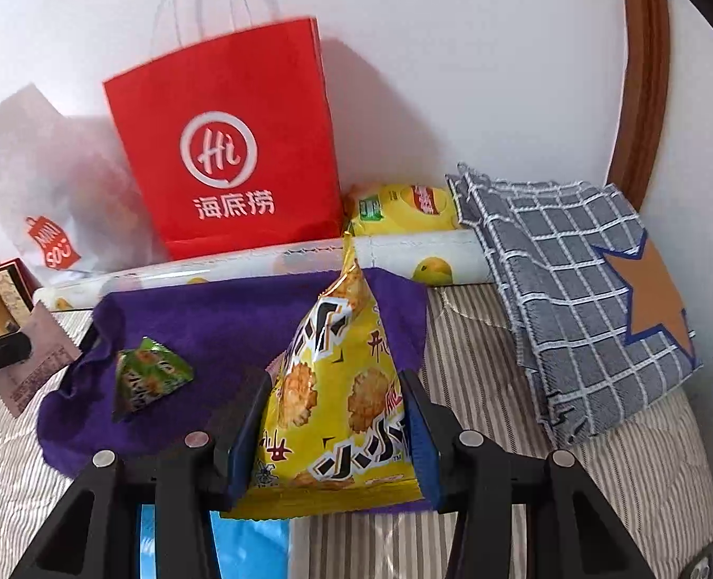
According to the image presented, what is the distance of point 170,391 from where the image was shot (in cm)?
24.7

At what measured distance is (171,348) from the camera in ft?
0.95

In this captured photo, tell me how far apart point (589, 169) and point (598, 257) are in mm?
212

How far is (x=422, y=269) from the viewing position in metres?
0.32

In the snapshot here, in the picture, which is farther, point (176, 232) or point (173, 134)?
point (176, 232)

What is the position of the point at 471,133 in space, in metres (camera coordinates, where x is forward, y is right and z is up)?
(0.382, 0.158, 0.209)

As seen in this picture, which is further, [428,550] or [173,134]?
[173,134]

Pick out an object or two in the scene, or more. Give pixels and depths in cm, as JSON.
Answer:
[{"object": "checked grey cloth", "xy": [570, 297], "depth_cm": 26.8}, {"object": "yellow cracker bag", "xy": [338, 397], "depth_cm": 8.9}, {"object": "red paper bag", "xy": [228, 139], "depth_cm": 27.6}]

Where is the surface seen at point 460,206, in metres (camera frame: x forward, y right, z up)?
(0.388, 0.133, 0.105)

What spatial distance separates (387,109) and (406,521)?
42.4 centimetres

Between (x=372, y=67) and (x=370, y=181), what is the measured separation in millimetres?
158

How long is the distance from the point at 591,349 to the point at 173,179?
450 millimetres

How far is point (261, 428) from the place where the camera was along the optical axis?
89mm

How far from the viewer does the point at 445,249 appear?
32.3 cm

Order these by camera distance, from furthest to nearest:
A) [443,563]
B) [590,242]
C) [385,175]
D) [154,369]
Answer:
1. [385,175]
2. [590,242]
3. [154,369]
4. [443,563]

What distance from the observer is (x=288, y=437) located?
8.3 cm

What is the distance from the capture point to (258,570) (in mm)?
112

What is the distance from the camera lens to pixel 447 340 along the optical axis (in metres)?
0.29
